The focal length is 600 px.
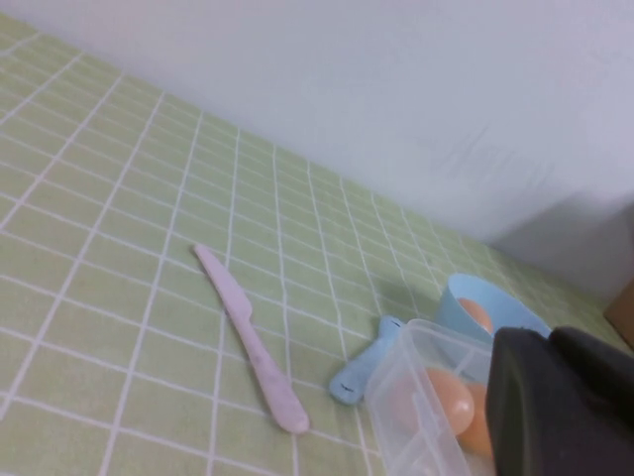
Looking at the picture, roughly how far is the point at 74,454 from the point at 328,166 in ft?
1.938

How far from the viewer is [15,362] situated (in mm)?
287

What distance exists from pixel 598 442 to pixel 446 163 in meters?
0.774

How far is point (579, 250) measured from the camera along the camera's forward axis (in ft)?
2.980

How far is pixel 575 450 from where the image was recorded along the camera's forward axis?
6.9cm

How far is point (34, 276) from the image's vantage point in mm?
343

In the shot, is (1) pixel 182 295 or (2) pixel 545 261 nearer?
(1) pixel 182 295

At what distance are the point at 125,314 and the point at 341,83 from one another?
49.1 centimetres

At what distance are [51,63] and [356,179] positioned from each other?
39.2 cm

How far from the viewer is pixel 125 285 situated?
1.232 feet

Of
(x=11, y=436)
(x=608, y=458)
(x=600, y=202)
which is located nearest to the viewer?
(x=608, y=458)

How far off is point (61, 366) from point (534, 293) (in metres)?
0.657

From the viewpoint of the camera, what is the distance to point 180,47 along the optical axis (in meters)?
0.718

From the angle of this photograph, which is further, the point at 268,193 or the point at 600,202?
the point at 600,202

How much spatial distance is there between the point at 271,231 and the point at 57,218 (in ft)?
0.642

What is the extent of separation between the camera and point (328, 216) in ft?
2.153

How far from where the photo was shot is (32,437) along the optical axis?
259 mm

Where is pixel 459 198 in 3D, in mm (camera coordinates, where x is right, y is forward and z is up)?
(198, 849, 63)

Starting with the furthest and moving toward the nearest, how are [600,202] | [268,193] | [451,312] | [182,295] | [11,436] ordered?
[600,202], [268,193], [451,312], [182,295], [11,436]

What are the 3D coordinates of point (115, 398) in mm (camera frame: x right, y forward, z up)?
(-100, 299, -76)

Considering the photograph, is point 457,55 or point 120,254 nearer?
point 120,254

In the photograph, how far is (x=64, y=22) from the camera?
0.695 metres

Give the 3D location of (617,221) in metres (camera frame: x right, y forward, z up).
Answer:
(0.437, 0.890, 0.033)
